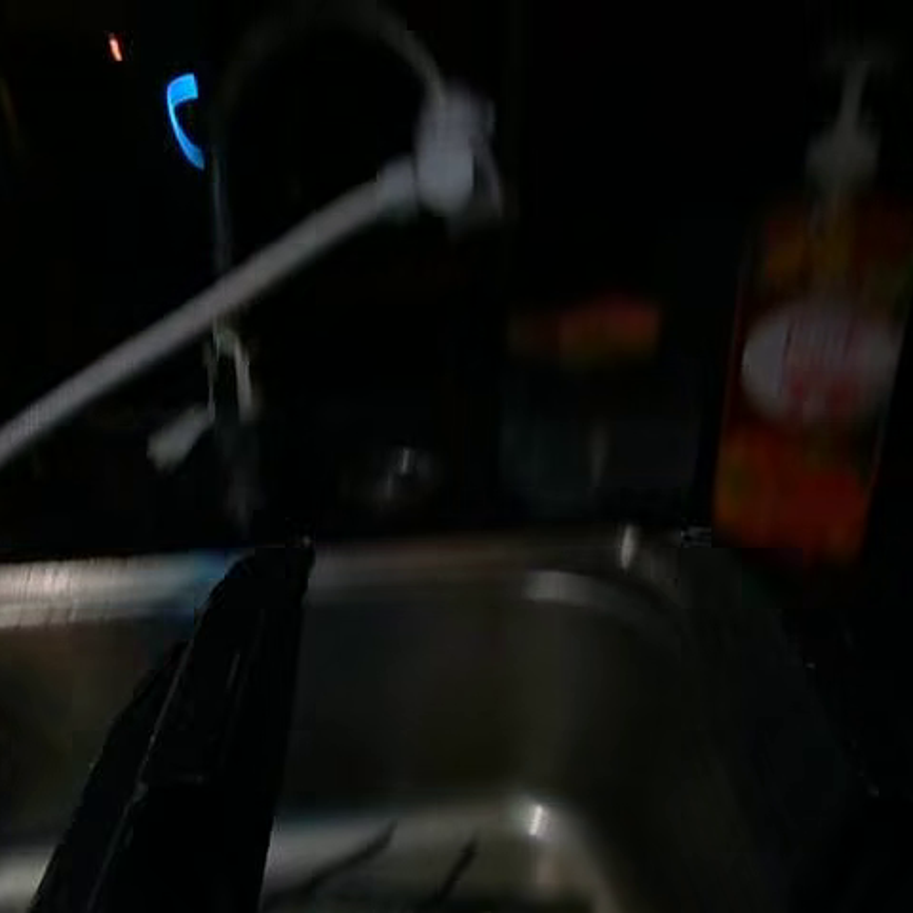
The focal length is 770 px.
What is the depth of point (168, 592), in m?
0.49
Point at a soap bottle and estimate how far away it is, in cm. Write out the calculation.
Pixel: (828, 276)
Edges: (775, 548), (871, 57)
Size in pixels = √((871 - 775)² + (548 - 57)²) = 500 px
Physical size ≈ 27.1 cm
Distance = focal length × physical size / size in pixels = 770 × 27.1 / 500 = 41.7 cm
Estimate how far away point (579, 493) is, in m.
0.53
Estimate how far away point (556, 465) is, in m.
0.52
